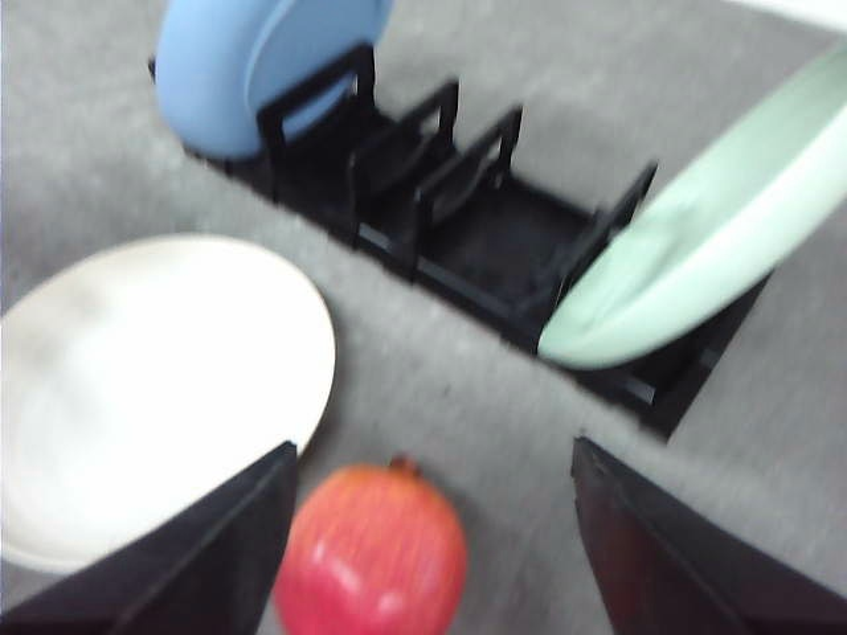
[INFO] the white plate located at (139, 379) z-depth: 34.9 centimetres.
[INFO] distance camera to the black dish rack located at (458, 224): 40.6 centimetres.
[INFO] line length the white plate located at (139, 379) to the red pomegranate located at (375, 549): 20.2 centimetres.
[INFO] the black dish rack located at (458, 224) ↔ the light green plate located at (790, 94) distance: 20.1 centimetres.
